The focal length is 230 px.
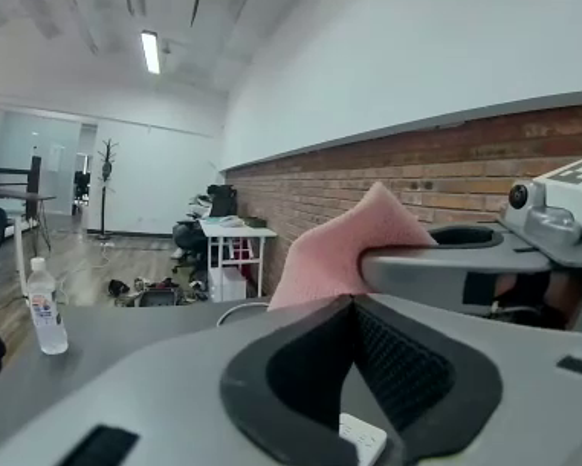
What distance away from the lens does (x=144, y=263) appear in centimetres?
342.1

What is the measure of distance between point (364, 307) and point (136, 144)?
5.574 metres

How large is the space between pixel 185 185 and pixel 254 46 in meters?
3.128

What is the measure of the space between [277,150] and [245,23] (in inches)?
82.92

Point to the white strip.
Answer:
[364, 442]

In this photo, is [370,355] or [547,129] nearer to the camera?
[370,355]

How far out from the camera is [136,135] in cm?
423.9

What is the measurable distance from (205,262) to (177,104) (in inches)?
137.53

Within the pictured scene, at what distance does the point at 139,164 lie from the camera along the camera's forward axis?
439.3 centimetres

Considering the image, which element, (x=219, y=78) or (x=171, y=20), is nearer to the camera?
(x=171, y=20)

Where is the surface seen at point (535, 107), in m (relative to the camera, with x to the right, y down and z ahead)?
(0.648, -0.309, 0.338)

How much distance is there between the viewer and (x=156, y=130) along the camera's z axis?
14.323 feet

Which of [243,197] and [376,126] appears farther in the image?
[243,197]

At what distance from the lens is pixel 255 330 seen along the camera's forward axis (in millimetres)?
85

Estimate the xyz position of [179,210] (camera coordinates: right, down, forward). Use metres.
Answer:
(-2.383, -0.417, 4.889)

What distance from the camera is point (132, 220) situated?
179.97 inches

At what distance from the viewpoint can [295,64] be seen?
1.599m

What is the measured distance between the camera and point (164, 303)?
217.1 cm
